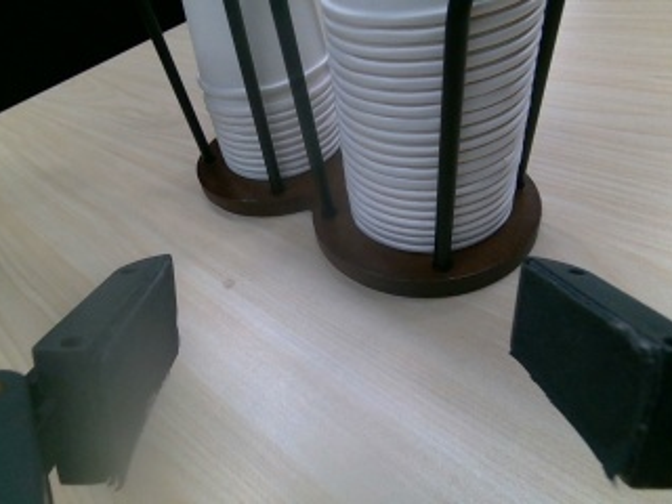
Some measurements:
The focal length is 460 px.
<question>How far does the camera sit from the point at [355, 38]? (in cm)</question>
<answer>14.7 centimetres</answer>
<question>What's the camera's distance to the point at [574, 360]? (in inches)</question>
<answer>3.1 inches</answer>
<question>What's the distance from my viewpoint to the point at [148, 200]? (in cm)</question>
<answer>28.2 centimetres</answer>
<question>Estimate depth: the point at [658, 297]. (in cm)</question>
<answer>18.3 centimetres</answer>
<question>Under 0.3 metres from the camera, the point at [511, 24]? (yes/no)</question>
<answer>yes</answer>
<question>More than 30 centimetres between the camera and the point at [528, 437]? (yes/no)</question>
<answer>no</answer>
